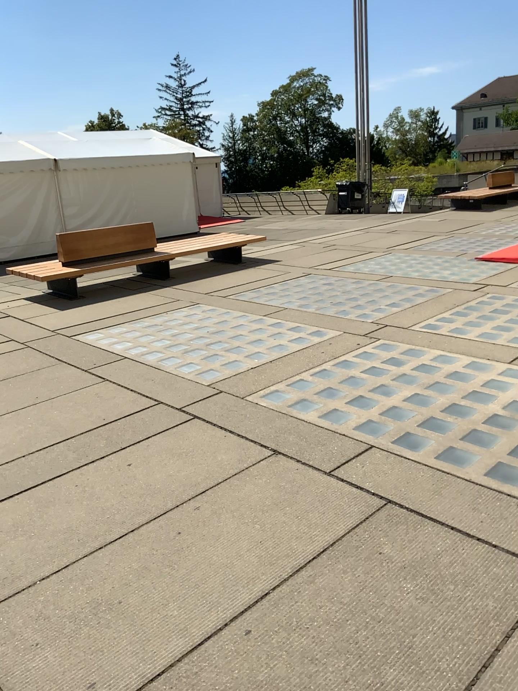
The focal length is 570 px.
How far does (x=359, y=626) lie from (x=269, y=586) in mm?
379

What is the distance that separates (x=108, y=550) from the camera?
248 cm

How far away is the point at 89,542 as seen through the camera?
2545 mm

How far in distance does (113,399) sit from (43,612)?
6.88 feet

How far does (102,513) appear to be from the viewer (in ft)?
9.06

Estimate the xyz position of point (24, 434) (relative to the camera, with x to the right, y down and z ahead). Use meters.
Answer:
(-1.48, 0.61, 3.64)

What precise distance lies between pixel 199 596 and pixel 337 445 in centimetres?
128

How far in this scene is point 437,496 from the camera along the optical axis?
2648mm

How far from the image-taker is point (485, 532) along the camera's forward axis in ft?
7.89

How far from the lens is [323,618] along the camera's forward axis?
79.7 inches

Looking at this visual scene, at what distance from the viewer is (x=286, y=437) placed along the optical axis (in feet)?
11.0

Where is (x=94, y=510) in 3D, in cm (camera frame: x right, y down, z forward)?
(-79, 84, 279)

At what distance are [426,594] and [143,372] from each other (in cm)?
301

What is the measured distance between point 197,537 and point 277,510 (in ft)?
1.31

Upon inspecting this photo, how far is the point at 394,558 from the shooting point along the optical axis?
90.8 inches

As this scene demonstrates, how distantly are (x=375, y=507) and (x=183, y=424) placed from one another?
1457mm

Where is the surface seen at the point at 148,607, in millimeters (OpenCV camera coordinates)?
(-407, 1001, 2133)

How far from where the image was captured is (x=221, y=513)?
269cm
